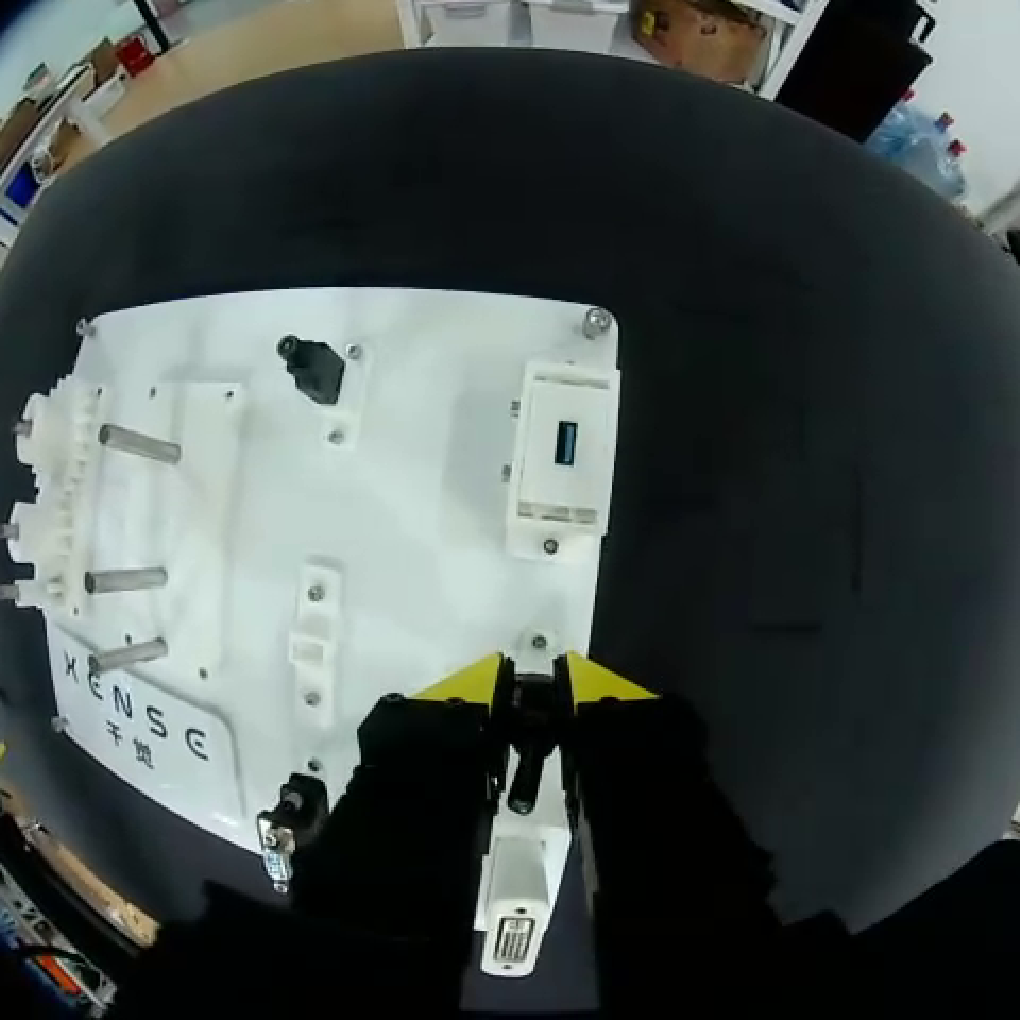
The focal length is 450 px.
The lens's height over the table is 6 inches.
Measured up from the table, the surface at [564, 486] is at 1 inch.
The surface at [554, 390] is 1 inch above the table.
